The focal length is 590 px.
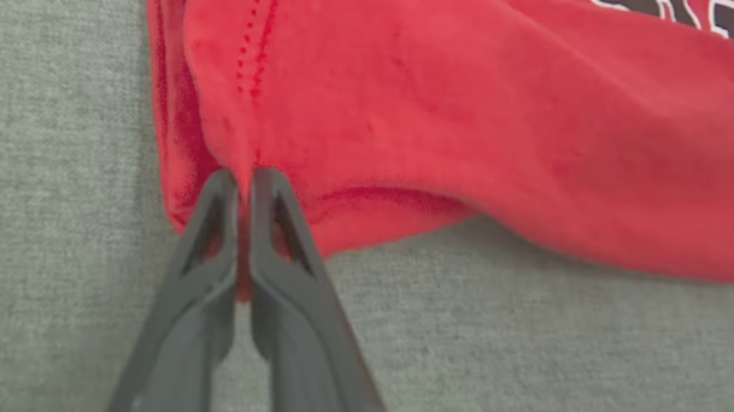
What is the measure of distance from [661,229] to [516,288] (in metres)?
0.048

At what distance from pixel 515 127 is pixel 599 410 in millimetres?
68

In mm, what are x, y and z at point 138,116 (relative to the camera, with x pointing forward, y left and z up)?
(116, 47, 18)

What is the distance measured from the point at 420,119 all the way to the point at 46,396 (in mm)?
90

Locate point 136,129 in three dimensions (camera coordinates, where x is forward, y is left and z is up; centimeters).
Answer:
(11.4, 4.7, 1.5)

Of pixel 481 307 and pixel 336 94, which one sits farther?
pixel 481 307

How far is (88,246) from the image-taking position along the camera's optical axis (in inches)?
4.10

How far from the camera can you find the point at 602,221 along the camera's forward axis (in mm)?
160

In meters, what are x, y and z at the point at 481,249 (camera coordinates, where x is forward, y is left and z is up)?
(0.150, -0.026, -0.010)

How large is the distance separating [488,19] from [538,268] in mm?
61

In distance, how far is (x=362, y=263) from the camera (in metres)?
0.134

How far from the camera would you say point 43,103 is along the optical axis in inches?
4.19

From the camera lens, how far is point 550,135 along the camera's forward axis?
0.481 ft

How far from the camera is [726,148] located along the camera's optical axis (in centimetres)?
18.1

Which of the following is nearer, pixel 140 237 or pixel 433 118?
pixel 140 237

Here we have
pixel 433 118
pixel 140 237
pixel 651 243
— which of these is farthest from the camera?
pixel 651 243

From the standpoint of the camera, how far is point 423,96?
0.130 metres

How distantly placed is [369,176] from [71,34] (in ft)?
0.230

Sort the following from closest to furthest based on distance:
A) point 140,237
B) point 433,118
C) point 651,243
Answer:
point 140,237
point 433,118
point 651,243

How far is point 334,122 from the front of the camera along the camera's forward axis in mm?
121

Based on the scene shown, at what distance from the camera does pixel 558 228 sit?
0.496ft

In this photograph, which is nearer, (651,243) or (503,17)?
(503,17)

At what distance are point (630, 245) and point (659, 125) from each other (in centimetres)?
3.0
